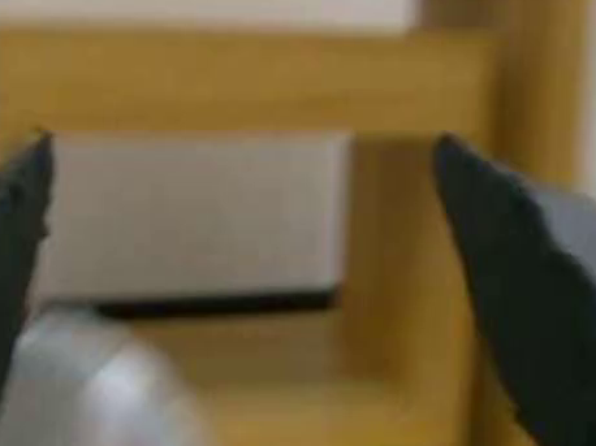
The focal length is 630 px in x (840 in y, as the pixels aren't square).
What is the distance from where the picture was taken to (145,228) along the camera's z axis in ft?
4.136

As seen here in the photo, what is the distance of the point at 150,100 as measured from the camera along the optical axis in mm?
641

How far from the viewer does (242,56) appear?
0.662 metres

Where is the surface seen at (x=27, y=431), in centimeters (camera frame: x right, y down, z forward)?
(-11.1, 6.4, 25.0)

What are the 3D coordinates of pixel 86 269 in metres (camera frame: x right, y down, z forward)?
(-0.424, 0.070, 1.231)

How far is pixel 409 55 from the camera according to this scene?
716 millimetres

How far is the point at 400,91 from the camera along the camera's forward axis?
72.4 cm

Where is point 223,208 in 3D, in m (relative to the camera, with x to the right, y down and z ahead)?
(-0.157, -0.024, 1.308)

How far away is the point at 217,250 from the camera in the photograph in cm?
132.1

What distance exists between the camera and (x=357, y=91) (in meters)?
0.709

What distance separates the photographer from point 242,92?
67.0 cm

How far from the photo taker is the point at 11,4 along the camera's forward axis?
3.503ft
